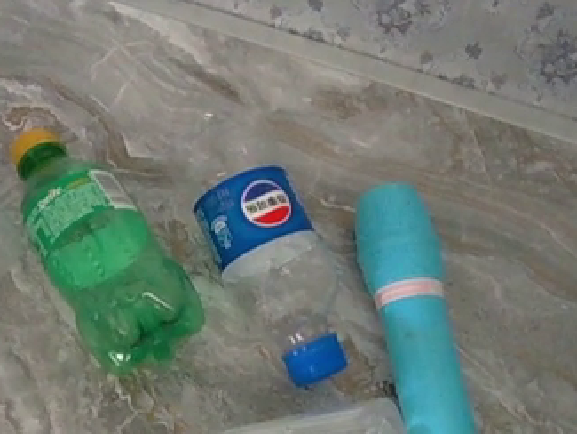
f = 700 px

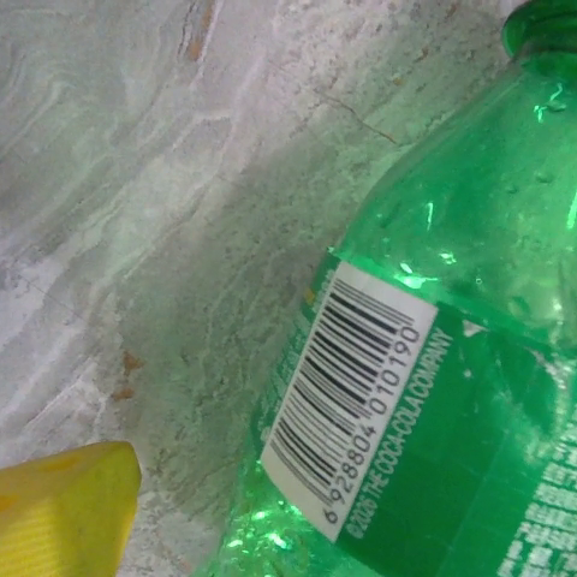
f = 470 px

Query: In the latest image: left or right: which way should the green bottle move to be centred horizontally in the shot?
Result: Left.
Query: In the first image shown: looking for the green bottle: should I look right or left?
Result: Left.
